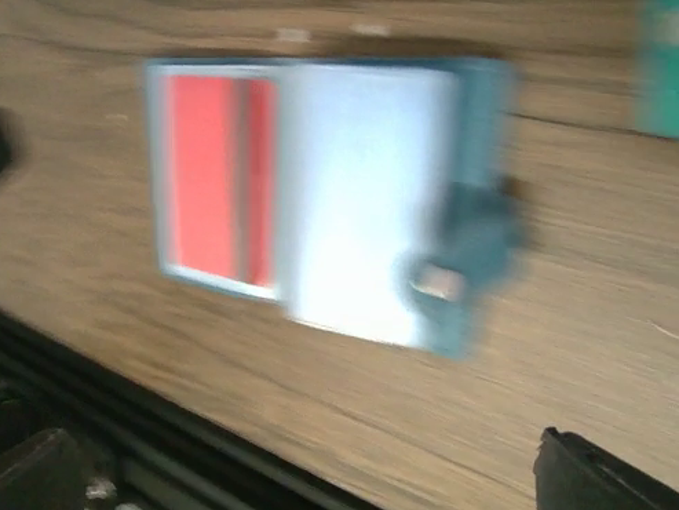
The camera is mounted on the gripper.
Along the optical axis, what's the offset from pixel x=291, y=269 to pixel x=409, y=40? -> Approximately -3.1 cm
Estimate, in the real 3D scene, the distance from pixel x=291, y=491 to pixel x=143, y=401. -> Approximately 10.7 cm
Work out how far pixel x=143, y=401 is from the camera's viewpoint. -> Approximately 31.4 cm
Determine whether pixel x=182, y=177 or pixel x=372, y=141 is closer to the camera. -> Pixel x=372, y=141
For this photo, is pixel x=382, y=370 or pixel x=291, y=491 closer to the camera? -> Pixel x=382, y=370
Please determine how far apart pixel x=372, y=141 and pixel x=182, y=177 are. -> Approximately 9.7 cm
